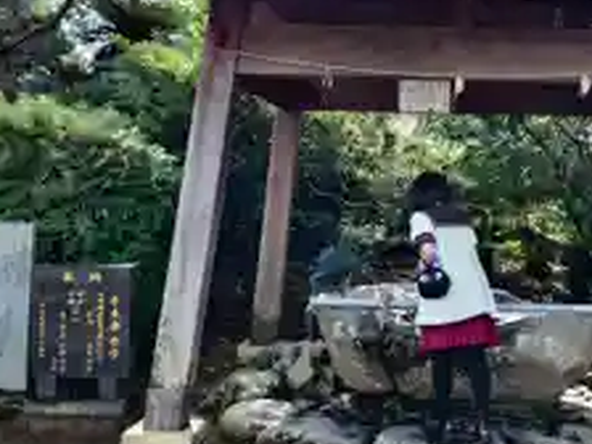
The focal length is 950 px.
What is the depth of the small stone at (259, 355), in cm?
863.3
